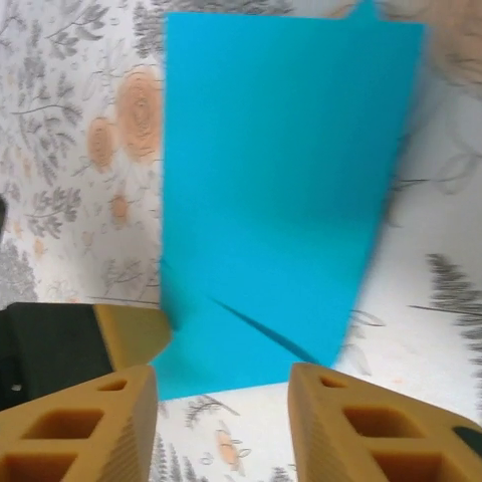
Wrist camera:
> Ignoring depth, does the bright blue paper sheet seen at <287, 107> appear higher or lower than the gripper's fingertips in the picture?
Higher
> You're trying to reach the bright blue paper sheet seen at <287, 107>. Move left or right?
right
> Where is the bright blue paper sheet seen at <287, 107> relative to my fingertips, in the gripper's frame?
Right: 2.1 cm, up: 5.4 cm, forward: 6.2 cm
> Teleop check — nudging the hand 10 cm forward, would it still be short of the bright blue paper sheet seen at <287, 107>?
No
